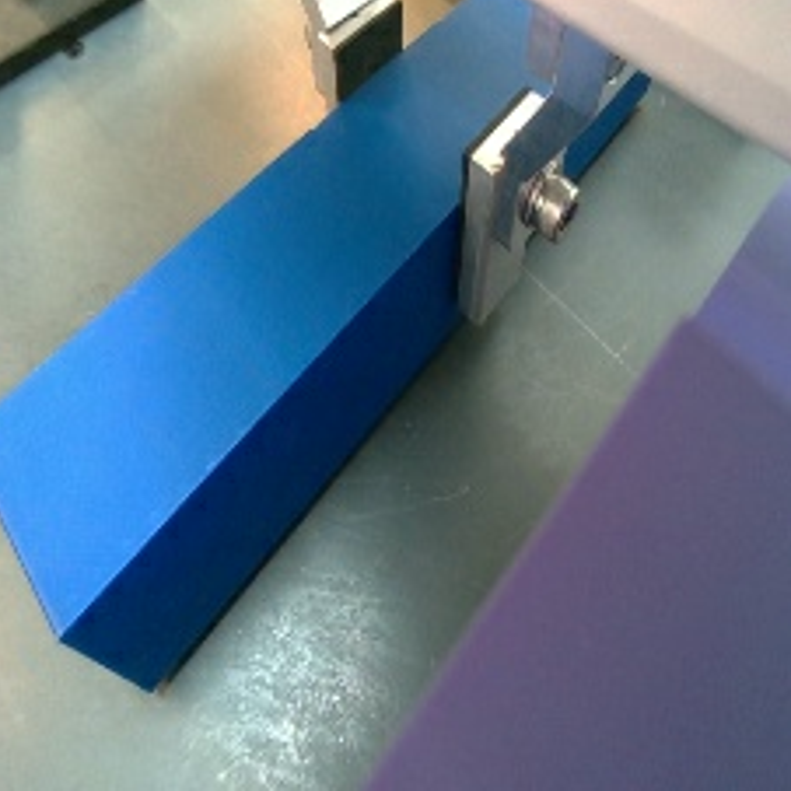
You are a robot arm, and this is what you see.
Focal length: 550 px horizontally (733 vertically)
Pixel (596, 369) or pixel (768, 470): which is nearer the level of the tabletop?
pixel (596, 369)
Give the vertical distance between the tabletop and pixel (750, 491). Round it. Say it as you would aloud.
ten centimetres
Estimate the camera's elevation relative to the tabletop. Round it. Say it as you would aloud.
thirteen centimetres
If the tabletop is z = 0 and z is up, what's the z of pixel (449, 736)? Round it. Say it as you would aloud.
ten centimetres
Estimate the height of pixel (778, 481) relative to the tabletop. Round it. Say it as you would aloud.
ten centimetres
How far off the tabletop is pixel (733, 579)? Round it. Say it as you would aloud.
ten centimetres
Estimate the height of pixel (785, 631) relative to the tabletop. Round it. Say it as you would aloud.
ten centimetres
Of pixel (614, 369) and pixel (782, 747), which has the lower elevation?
pixel (614, 369)
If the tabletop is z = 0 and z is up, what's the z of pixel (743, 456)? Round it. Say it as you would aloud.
ten centimetres
